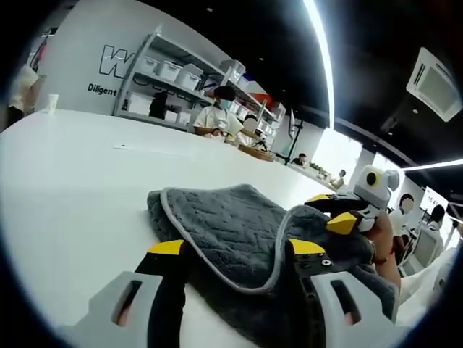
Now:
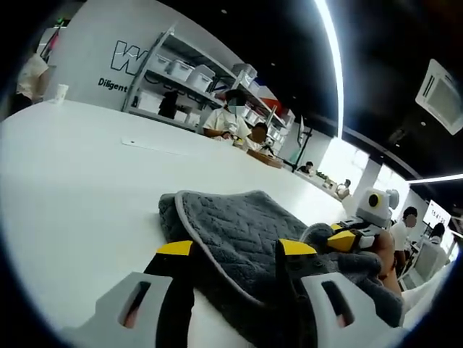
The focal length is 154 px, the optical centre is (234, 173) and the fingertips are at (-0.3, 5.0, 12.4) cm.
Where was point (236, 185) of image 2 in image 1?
[224, 180]
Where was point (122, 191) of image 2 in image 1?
[114, 191]
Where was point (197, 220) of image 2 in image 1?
[181, 213]
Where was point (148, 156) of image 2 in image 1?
[139, 157]
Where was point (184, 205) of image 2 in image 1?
[169, 200]
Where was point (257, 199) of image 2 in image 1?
[242, 192]
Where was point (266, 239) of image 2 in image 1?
[249, 229]
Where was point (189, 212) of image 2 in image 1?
[173, 206]
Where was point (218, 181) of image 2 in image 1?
[206, 178]
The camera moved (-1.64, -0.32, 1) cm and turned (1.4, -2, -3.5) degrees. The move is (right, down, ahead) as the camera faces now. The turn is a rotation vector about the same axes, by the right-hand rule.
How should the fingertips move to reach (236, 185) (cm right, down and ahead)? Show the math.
Same point in image 1: (224, 180)
Lens distortion: small
Corrected for the turn = (224, 180) rotated by (-1.4, 2, 3.5) degrees = (229, 183)
Disparity in x = 229 - 236 = -7 px, too small to triangulate
Estimated depth ~ 37.3 cm
Right of the camera = (x - centre x) * depth / focal length = (236 - 234) * 37.3 / 154 = 0.5 cm
Down from the camera = (y - centre y) * depth / focal length = (185 - 173) * 37.3 / 154 = 2.9 cm
Offset = (right, down, depth) - fingertips = (0.5, 2.9, 37.3) - (-0.3, 5.0, 12.4) = (0.8, -2.1, 24.9) cm
Between the fingers? no
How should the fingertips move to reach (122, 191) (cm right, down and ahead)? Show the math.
Same point in image 1: (114, 191)
Lens distortion: too large to triangulate
Estimated depth ~ 14.9 cm
Right of the camera ~ -13.5 cm
Down from the camera ~ 2.1 cm
Offset = (right, down, depth) - fingertips = (-13.5, 2.1, 14.9) - (-0.3, 5.0, 12.4) = (-13.2, -2.9, 2.5) cm
Between the fingers? no
